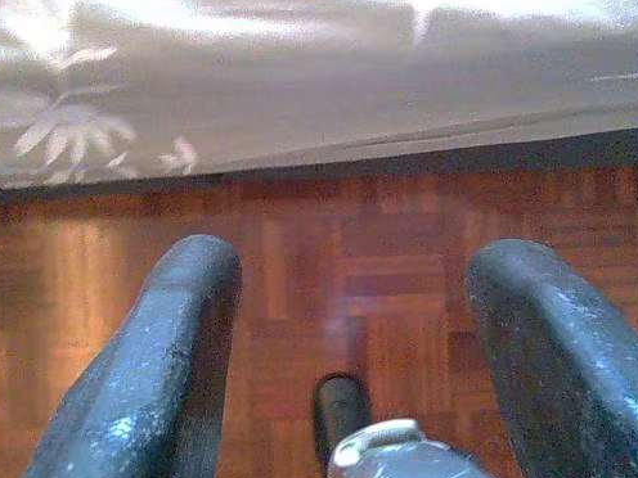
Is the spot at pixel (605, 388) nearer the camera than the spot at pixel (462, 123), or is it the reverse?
the spot at pixel (605, 388)
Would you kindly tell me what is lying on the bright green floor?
The floor is actually reddish-brown, not green.
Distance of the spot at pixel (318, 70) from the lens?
about 0.278m
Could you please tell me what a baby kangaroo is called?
A joey.
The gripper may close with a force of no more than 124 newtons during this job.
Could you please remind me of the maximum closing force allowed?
124 newtons.
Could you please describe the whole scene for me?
Two dark, worn gripper fingers reach in from the bottom of the view over a reddish-brown parquet floor. Along the top is something covered in pale, shiny fabric with a leafy or floral pattern at the left. A short black rod-like part and a whitish piece can be seen near the bottom centre.
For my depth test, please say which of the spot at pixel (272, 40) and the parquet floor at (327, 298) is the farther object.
the parquet floor at (327, 298)
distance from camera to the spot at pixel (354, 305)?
about 0.669m
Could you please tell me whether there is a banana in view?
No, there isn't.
